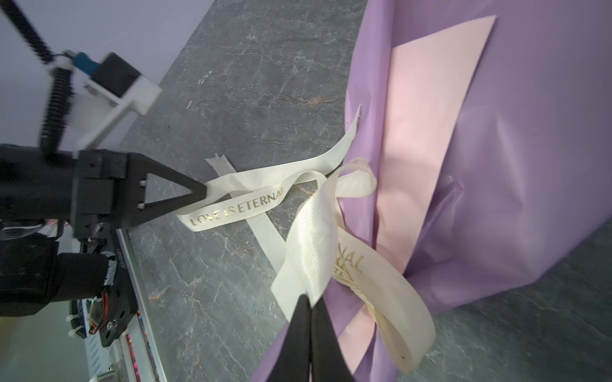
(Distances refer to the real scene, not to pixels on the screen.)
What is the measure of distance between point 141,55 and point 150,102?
38.7cm

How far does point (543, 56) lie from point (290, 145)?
0.212 metres

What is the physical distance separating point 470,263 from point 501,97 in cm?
8.3

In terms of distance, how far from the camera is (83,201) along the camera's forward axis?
0.566 feet

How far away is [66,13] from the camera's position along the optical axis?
0.384 m

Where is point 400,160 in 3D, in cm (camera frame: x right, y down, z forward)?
(5.9, -1.4, 14.0)

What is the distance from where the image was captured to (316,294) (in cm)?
8.1

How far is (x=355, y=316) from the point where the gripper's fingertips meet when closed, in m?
0.056

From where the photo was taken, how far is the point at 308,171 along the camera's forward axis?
0.760 ft

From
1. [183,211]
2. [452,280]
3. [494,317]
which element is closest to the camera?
[452,280]

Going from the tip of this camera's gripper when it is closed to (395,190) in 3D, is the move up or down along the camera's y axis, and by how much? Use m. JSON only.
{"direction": "up", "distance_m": 0.046}

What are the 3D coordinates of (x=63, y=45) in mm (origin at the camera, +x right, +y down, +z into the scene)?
(-457, -241, 398)

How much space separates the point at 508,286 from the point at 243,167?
27.1cm

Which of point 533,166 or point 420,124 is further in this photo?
point 420,124

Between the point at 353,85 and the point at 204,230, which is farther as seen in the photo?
the point at 204,230

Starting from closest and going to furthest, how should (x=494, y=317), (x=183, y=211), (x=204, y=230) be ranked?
1. (x=494, y=317)
2. (x=183, y=211)
3. (x=204, y=230)

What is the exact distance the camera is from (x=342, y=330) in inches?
5.15

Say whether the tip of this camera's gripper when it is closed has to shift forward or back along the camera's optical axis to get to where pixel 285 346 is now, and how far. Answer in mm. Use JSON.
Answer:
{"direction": "back", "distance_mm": 29}

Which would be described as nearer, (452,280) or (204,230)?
(452,280)

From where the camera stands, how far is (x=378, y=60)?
6.30 inches

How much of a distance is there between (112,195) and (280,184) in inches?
5.97

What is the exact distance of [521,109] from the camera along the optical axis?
0.329ft

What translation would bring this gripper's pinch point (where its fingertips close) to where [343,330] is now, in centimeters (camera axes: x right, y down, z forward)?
(2.1, 3.3, 3.7)

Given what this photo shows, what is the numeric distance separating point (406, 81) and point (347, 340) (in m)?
0.164

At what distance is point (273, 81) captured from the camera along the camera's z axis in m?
0.313

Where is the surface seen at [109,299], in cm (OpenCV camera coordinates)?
(-30.2, 16.4, 32.3)

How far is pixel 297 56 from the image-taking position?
0.998 ft
